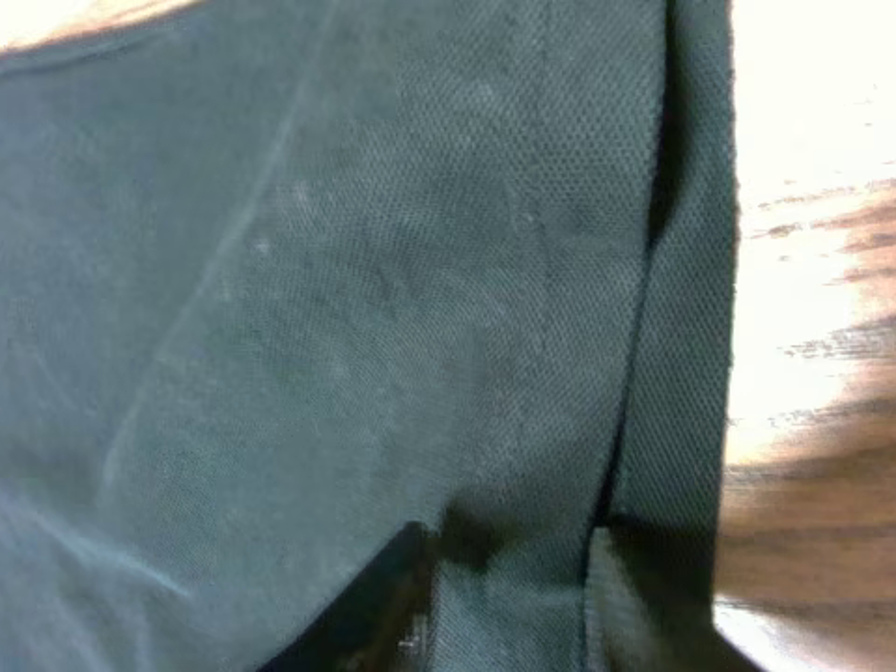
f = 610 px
hmm, the grey-blue garment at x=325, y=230... left of my hand or right? left
What up/down adjustment of the end effector, in its own frame, centers it on the grey-blue garment, in mm? 41 mm up
If the end effector travels 100 mm straight along where it's pointed, does it stop short of the grey-blue garment? Reply YES or NO. NO
